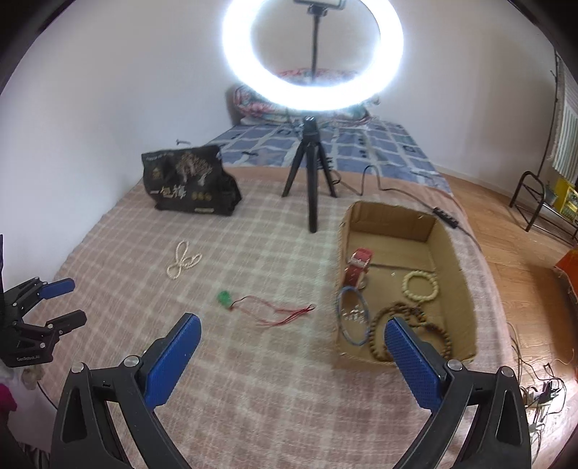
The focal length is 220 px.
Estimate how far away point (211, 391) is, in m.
0.208
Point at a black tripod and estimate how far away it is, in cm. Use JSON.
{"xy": [311, 147], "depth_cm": 35.4}
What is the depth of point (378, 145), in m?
0.818
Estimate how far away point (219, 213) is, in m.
0.440
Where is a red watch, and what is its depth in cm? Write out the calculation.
Position in the image: (358, 266)
Edges: (351, 286), (363, 248)
Apparent size = √((363 − 351)² + (286 − 248)²) = 40 px
Real size ≈ 5.1 cm
Depth = focal length × real size / apparent size = 220 × 5.1 / 40 = 28.1 cm
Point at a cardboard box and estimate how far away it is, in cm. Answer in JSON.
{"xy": [406, 240], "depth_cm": 36.6}
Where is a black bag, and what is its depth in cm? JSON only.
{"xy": [187, 179], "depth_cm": 41.7}
